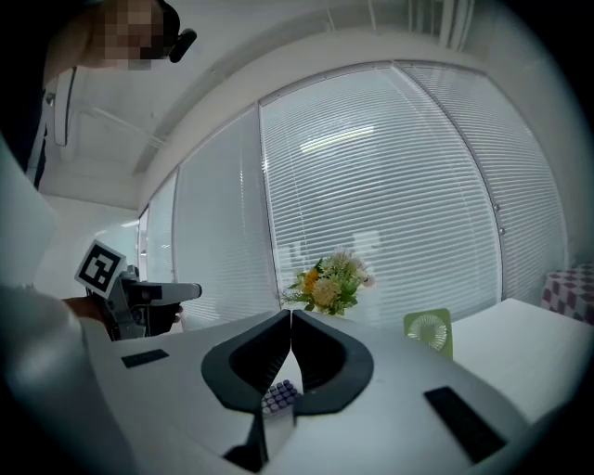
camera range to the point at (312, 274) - 0.348 meters
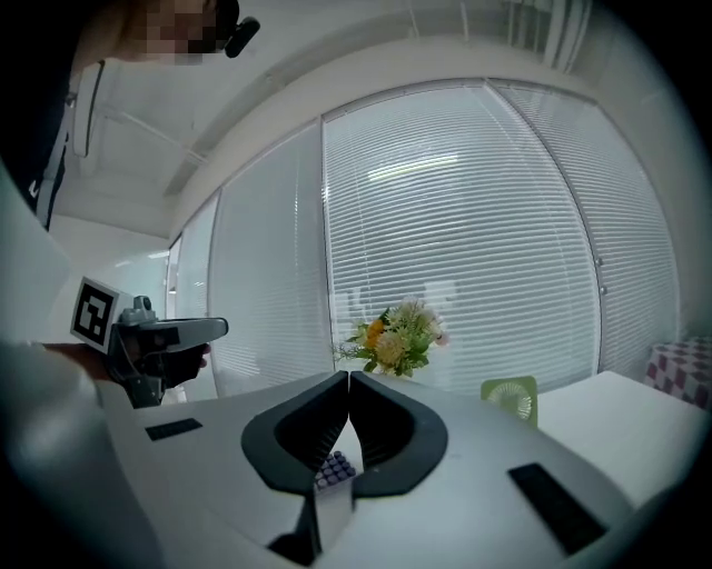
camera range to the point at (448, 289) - 0.493 meters
